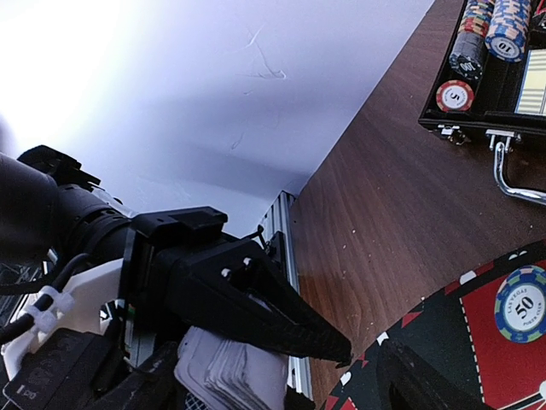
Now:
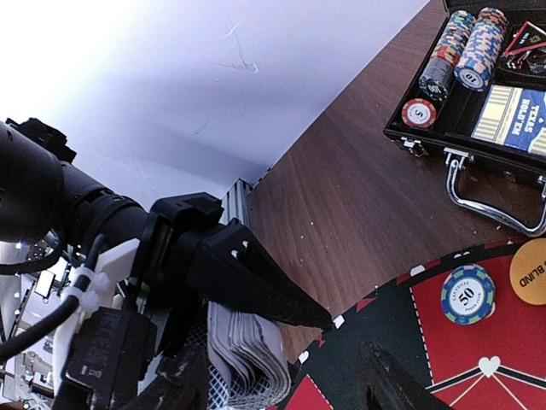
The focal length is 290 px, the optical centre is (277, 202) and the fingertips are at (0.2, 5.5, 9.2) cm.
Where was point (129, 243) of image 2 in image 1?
[112, 263]
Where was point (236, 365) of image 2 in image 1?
[210, 403]
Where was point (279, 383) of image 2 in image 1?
out of view
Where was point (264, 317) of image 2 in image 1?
[260, 347]
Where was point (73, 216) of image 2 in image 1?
[74, 237]
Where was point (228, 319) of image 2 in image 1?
[214, 347]
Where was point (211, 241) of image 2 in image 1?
[193, 258]
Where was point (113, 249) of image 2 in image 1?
[92, 269]
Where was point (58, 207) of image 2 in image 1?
[55, 228]
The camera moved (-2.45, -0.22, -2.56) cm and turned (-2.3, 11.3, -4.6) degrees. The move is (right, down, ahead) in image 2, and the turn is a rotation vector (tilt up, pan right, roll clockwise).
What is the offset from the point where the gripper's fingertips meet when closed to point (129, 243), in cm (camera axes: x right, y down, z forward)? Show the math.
Match in image 1: (112, 263)
Lens distortion: significant, but it mostly cancels in the depth
Without the rotation = (112, 263) rotated by (2.3, -11.3, 4.6) degrees = (22, 241)
Parallax in x = 22 − 129 = -107 px
Pixels from centre = 22 − 277 = -255 px
Depth = (focal length × move right − pixels from centre × move ahead) ÷ parallax = (290 × (-2.45) − (-255) × (-2.56)) ÷ (-107) = (-710.5 − 652.8) ÷ (-107) = -1363.3 ÷ (-107) = 12.7 cm
Right of the camera ≈ -7.2 cm
Down from the camera ≈ 2.0 cm
Offset = (right, down, depth) − fingertips = (-7.2, 2.0, 12.7) − (0.2, 5.5, 9.2) = (-7.4, -3.5, 3.5) cm
Between the fingers? no
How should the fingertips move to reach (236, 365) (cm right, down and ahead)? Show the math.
Match in image 1: (210, 403)
Lens distortion: too large to triangulate
Estimated depth ≈ 10.3 cm
Right of the camera ≈ -1.6 cm
Down from the camera ≈ 6.5 cm
Offset = (right, down, depth) − fingertips = (-1.6, 6.5, 10.3) − (0.2, 5.5, 9.2) = (-1.8, 1.0, 1.1) cm
Between the fingers? maybe
